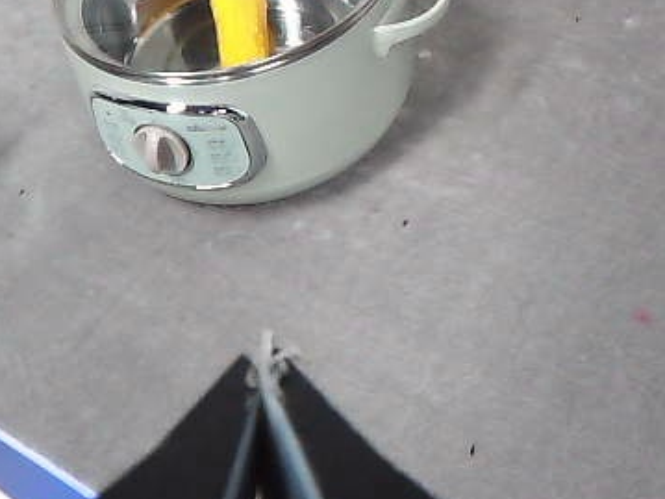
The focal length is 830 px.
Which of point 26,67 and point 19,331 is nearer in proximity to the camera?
point 19,331

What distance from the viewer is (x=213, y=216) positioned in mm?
595

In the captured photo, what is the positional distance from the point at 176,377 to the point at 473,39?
1.157 ft

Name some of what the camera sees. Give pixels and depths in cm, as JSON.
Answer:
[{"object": "yellow corn", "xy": [241, 15], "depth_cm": 58.8}]

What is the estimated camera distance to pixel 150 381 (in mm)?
523

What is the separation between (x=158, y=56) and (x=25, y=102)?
15.3cm

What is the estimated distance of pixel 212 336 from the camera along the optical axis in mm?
538

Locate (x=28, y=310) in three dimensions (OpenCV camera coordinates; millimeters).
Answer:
(-209, 42, 564)

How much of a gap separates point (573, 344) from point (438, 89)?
0.229 metres

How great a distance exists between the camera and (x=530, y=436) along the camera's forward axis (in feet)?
1.561

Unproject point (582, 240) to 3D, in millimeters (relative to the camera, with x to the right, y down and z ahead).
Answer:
(158, -6, 545)

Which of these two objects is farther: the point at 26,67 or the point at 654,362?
the point at 26,67

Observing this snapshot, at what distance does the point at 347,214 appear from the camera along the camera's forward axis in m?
0.582

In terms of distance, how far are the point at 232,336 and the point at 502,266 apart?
0.178 m

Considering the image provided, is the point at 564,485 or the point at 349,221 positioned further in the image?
the point at 349,221

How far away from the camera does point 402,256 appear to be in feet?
1.821

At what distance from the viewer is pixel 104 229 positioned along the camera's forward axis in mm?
600

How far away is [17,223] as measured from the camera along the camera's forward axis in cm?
61.1
